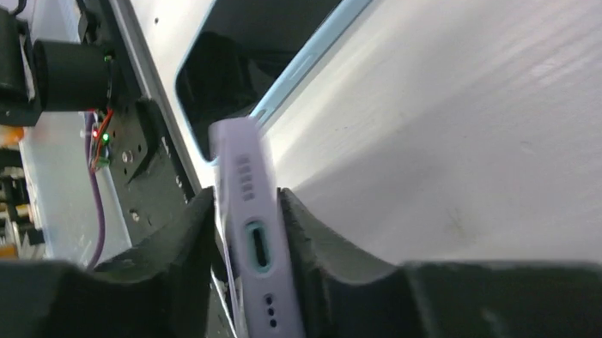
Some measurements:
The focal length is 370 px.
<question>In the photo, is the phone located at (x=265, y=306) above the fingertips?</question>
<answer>no</answer>
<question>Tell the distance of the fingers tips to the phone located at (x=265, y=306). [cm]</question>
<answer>6.1cm</answer>
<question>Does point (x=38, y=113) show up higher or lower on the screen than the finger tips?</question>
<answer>higher</answer>
